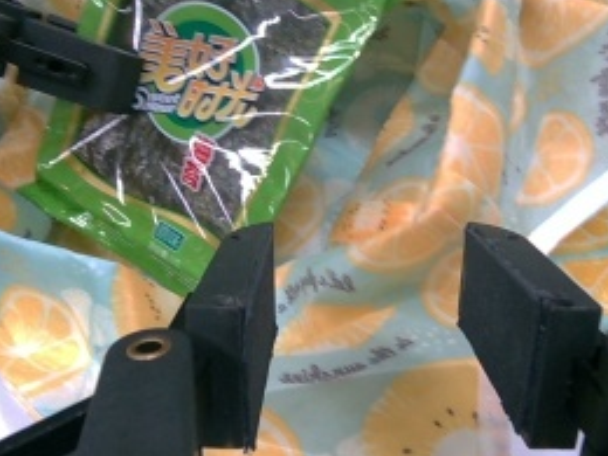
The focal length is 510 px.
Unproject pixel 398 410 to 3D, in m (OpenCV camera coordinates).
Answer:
(0.023, 0.044, 0.122)

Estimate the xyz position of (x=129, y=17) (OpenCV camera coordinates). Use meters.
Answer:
(-0.068, -0.082, 0.201)

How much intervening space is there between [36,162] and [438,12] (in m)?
0.172

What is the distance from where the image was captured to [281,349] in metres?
0.138

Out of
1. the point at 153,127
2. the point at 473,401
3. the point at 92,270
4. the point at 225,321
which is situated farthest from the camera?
the point at 153,127

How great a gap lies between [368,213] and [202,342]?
0.402 ft

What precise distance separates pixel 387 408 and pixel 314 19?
0.143 m

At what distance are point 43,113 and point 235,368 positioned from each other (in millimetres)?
205

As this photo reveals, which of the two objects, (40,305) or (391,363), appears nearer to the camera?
(391,363)

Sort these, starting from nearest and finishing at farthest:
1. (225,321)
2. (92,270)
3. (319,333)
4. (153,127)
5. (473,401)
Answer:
(225,321) < (473,401) < (319,333) < (92,270) < (153,127)

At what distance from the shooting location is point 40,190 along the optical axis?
216 millimetres

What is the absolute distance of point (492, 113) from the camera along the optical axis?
0.157 metres

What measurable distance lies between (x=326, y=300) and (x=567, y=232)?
0.076m

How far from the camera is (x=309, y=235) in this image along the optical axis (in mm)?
208

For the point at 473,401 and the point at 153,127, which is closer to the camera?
the point at 473,401

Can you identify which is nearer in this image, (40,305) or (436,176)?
(436,176)

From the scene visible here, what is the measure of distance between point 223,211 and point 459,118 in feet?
0.303

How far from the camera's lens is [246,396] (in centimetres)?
7.5

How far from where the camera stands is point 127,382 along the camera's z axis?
64 millimetres

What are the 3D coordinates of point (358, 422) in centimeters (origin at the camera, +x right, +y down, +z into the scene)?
(1.3, 4.7, 12.3)

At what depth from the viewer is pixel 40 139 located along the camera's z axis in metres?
0.227

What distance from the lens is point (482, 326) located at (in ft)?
0.277

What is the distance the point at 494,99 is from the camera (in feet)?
0.521
